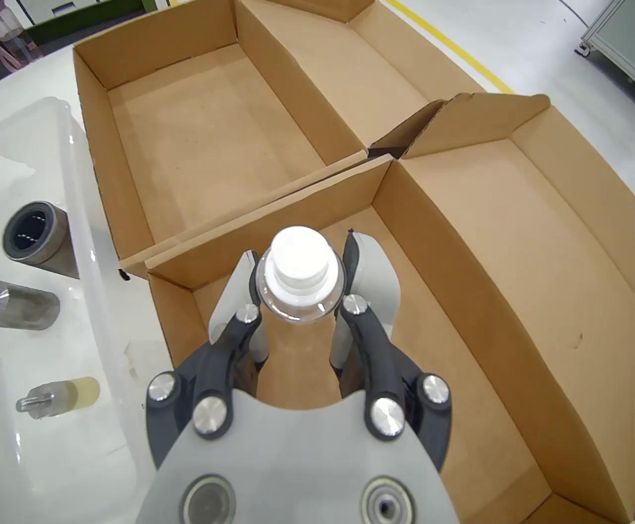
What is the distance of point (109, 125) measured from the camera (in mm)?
263

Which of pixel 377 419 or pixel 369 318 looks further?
pixel 369 318

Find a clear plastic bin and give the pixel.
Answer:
[106, 308]

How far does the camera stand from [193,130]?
0.929 feet

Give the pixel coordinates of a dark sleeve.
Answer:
[34,238]

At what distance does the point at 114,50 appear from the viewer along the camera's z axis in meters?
0.274

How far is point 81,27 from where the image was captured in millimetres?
651

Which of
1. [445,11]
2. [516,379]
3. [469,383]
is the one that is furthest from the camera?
[445,11]

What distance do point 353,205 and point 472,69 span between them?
5.490 feet

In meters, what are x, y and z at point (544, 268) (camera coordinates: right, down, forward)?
(0.193, 0.014, 0.184)

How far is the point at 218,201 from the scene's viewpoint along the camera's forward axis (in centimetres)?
25.1

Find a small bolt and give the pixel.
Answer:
[60, 395]

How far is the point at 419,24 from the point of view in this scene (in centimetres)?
138.9

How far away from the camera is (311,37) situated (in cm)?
28.2

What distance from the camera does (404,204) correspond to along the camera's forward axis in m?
0.209

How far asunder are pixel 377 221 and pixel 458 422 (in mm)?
192

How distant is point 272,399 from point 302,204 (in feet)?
0.528

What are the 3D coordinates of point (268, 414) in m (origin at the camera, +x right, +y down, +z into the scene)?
(-0.011, 0.041, 0.058)

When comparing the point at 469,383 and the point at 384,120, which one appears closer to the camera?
the point at 469,383

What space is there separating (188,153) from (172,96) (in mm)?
103
